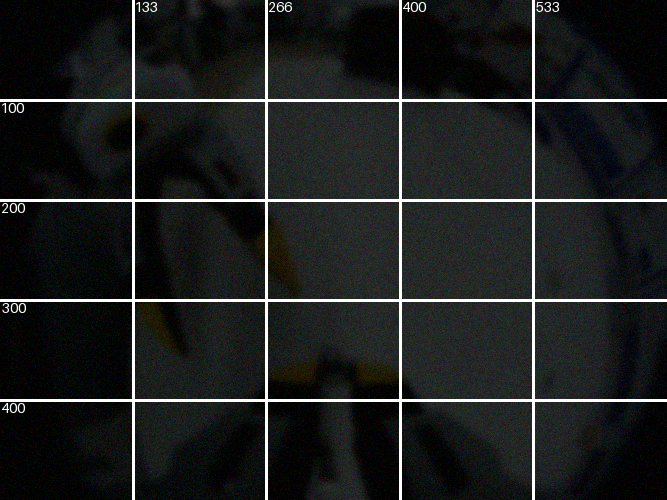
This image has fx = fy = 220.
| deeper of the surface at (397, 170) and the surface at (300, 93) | The surface at (300, 93) |
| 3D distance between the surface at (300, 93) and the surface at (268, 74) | 139 mm |
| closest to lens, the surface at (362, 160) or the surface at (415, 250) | The surface at (415, 250) |
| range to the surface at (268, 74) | 343 mm |
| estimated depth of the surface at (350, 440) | 158 mm |
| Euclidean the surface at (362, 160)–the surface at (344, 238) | 115 mm |
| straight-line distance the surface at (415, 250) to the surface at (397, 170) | 114 mm |
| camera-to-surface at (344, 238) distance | 226 mm |
